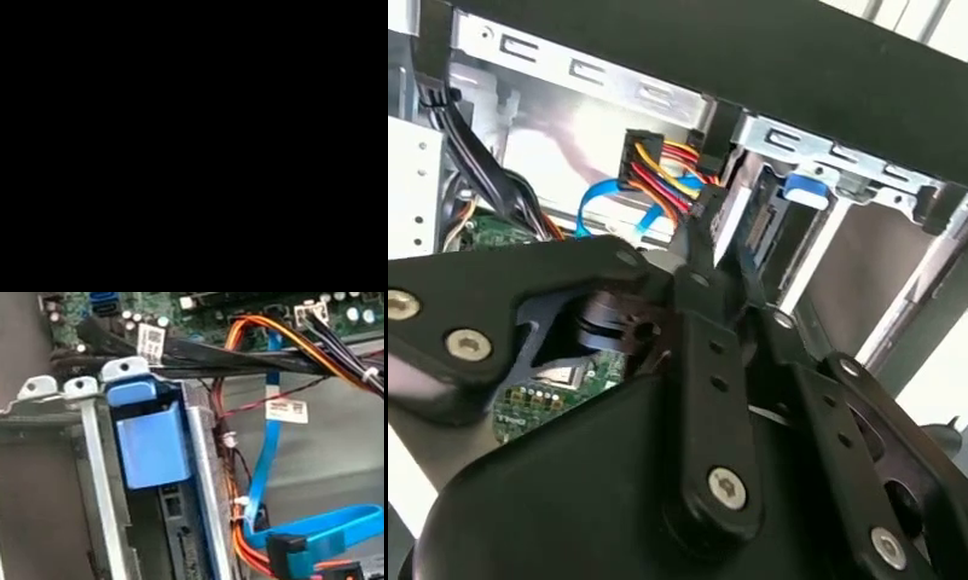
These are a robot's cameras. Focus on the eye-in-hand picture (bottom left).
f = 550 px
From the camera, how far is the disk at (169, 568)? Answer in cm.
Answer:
The disk at (169, 568) sits about 21.0 centimetres away.
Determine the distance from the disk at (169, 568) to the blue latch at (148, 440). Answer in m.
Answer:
About 0.049 metres, straight-line.
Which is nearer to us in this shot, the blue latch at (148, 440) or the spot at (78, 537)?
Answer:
Looks like the blue latch at (148, 440).
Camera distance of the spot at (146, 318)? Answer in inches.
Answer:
Its depth is about 13.5 inches.
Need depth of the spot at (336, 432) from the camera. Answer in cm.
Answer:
Looks like 34.9 centimetres.
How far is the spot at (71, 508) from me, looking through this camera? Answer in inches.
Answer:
Roughly 13.5 inches from the viewpoint.
